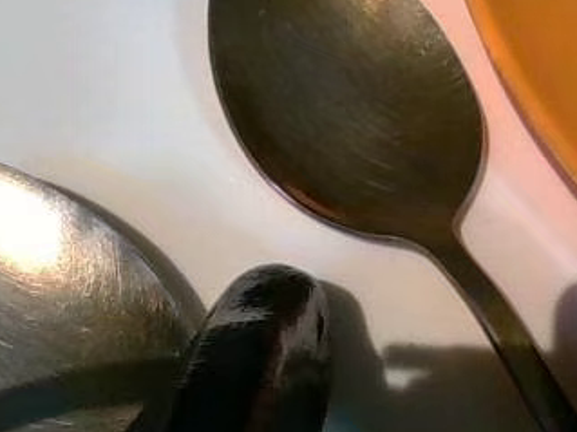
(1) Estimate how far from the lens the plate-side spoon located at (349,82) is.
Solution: around 5.0 inches
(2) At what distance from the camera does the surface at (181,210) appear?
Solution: around 4.7 inches
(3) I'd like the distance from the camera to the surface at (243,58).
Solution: around 5.0 inches
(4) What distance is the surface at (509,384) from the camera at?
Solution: around 4.0 inches
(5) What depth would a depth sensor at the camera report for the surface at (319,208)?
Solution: around 4.6 inches
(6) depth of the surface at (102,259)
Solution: around 4.4 inches
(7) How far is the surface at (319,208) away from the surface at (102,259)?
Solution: around 1.3 inches
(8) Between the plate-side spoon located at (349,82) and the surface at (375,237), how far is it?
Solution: around 1.1 inches
